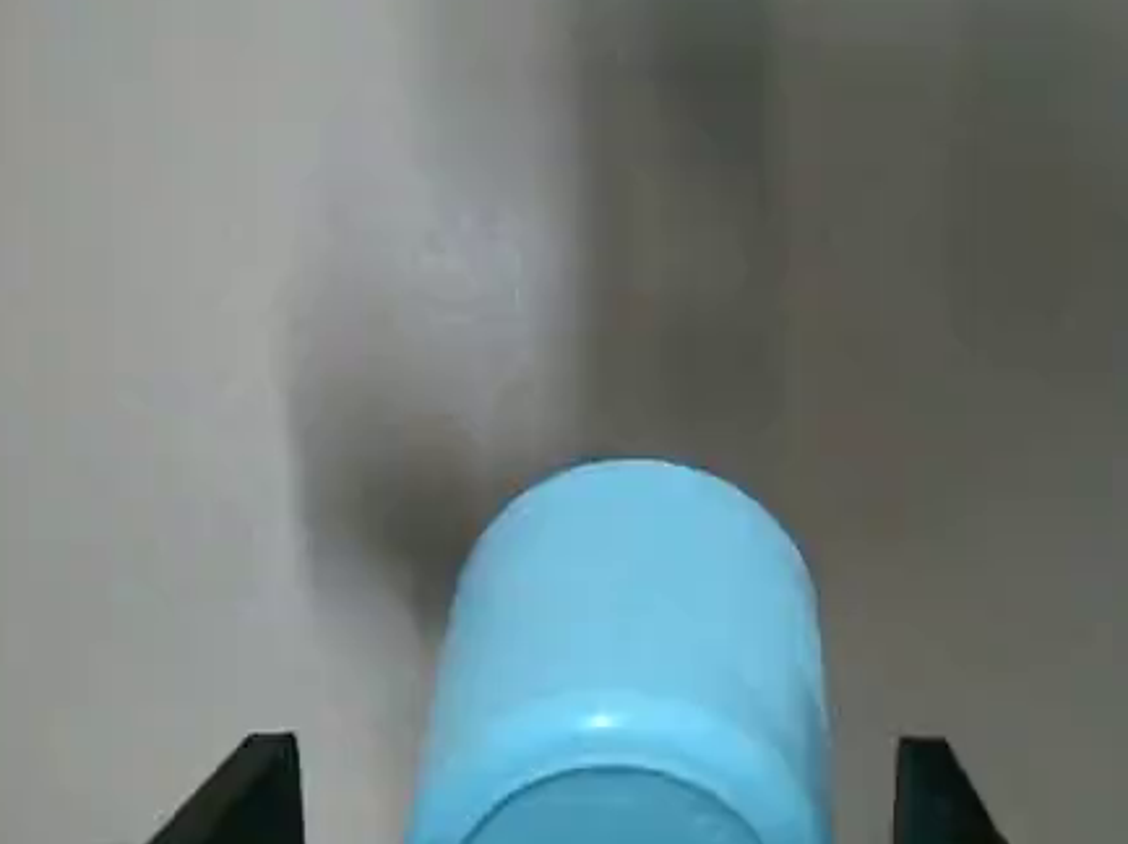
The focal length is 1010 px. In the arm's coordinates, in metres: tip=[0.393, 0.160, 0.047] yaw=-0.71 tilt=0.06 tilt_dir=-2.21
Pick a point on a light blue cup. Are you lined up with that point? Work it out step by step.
Light blue cup: at (623, 767)
Going straight down, the gripper lands at: (605, 756)
Gap right in the image ≈ 0.005 m
Gap up in the image ≈ 0.016 m
Image right, in the arm's axes = (cos(yaw), sin(yaw)) = (cos(-0.71), sin(-0.71)) = (0.758, -0.652)
Image up, in the arm's axes = (-sin(yaw), cos(yaw)) = (0.652, 0.758)
Move = gap right × image right + gap up × image up = 0.005 × (0.758, -0.652) + 0.016 × (0.652, 0.758) = (0.014, 0.009) m
New position = tip + move = (0.393, 0.160) + (0.014, 0.009) = (0.407, 0.169) m
Distance to move = √(0.014² + 0.009²) = 0.017 m
Lined up (within 0.02 m)? 0.017 < 0.02, so yes
